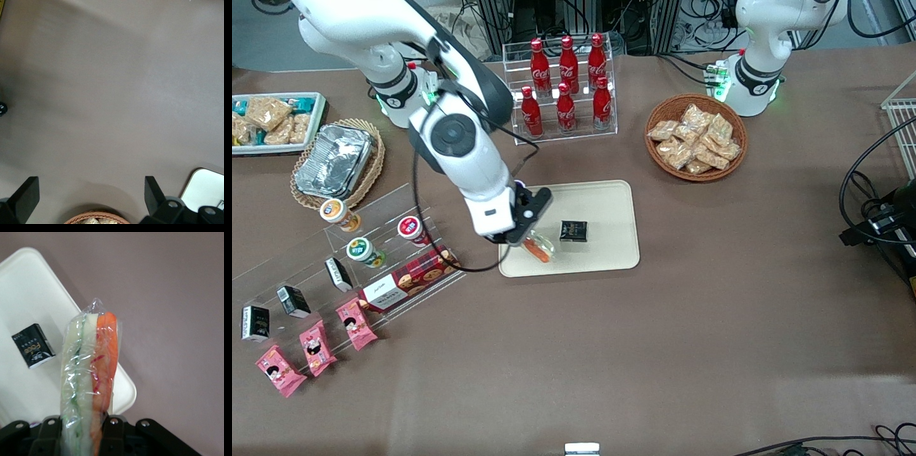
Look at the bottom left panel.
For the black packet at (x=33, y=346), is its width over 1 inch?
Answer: Yes
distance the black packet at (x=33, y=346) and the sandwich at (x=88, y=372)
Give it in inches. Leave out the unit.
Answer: 8.9
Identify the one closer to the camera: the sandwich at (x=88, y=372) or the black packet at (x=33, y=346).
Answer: sandwich
